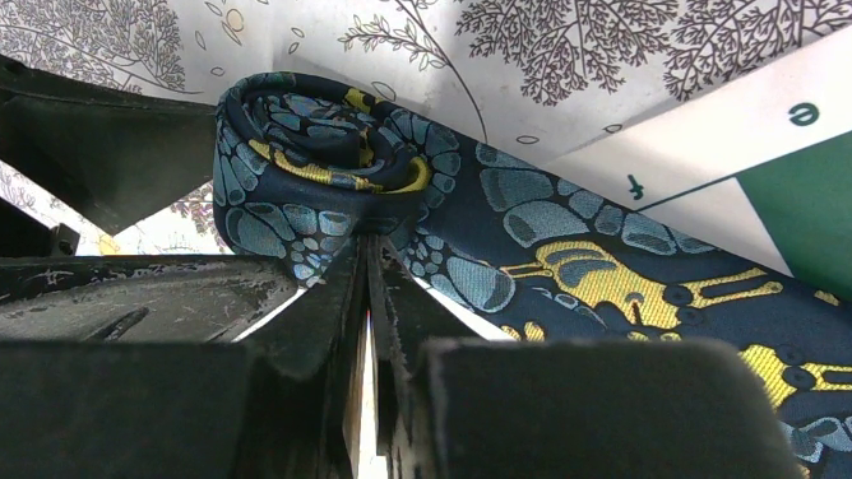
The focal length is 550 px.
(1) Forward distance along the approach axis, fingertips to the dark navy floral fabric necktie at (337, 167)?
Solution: 0.6 in.
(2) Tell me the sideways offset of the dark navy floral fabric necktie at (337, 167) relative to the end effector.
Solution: 0.3 in to the left, approximately.
